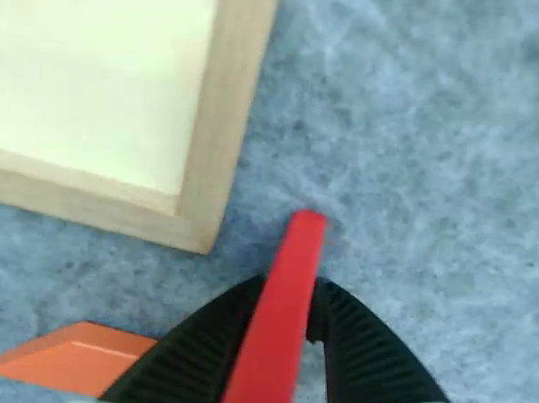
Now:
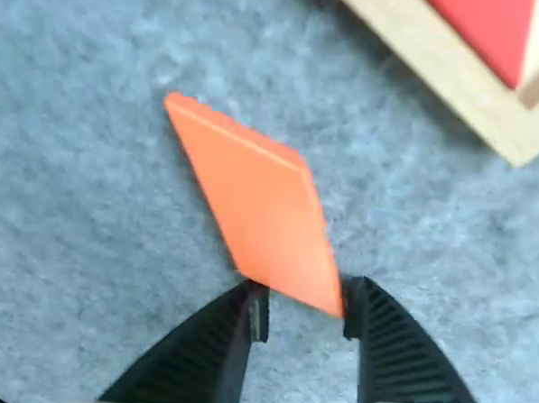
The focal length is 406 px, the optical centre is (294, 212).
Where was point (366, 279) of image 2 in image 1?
on the gripper
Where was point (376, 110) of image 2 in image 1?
[97, 240]
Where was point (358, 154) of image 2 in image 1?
[113, 271]
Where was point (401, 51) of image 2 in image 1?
[51, 213]
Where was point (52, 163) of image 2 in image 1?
out of view
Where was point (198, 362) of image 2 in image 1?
on the gripper
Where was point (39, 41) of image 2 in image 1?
out of view
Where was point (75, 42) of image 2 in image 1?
out of view
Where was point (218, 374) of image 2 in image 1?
on the gripper
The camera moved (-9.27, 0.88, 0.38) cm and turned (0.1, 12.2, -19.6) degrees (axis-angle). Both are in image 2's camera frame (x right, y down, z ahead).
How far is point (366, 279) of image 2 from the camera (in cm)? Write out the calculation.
In image 1: it moves with the camera, so can't triangulate
Estimated depth ≈ 11.5 cm
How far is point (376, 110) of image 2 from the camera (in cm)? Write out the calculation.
In image 1: (97, 240)
Lens distortion: small
Corrected for the turn = (97, 240) rotated by (-0.1, -12.2, 19.6) degrees = (-20, 151)
Disparity in x = -20 − 376 = -396 px
Pixels from centre = -20 − 294 = -314 px
Depth = (focal length × move right − pixels from centre × move ahead) / disparity = (406 × (-9.27) − (-314) × 0.38) / (-396) = (-3763.62 − (-119.32)) / (-396) = -3644.3 / (-396) = 9.2 cm
